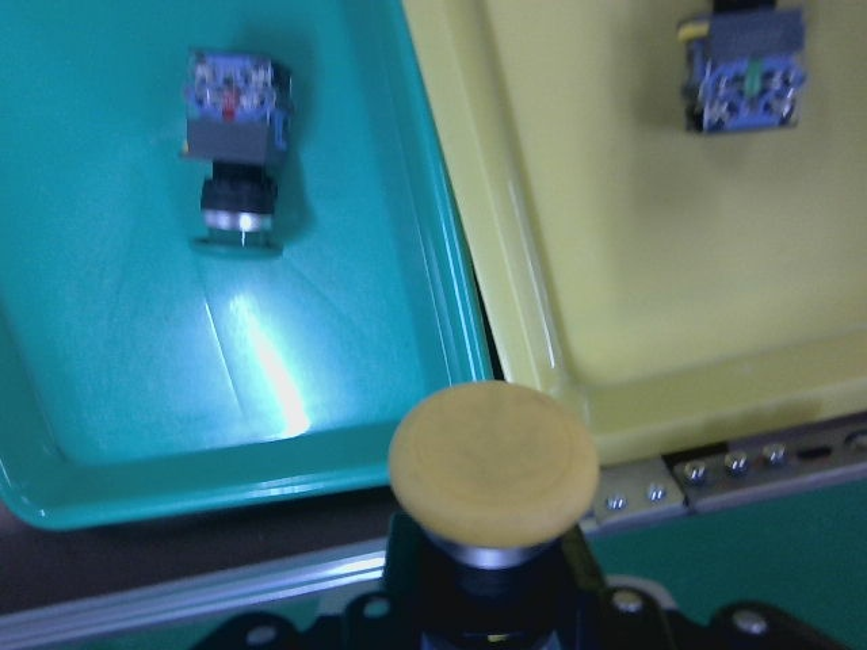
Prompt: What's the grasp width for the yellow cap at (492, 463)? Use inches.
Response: Close to 1.6in.

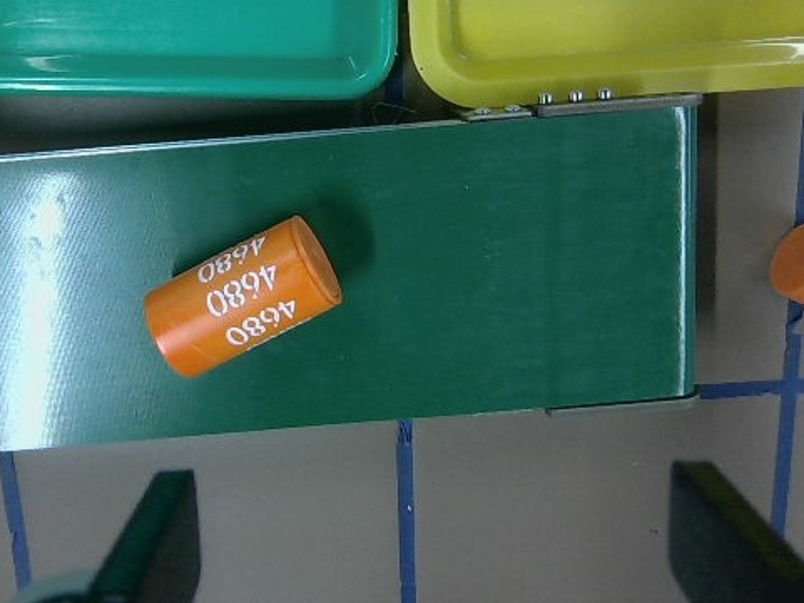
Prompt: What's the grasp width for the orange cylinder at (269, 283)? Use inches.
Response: Close to 1.8in.

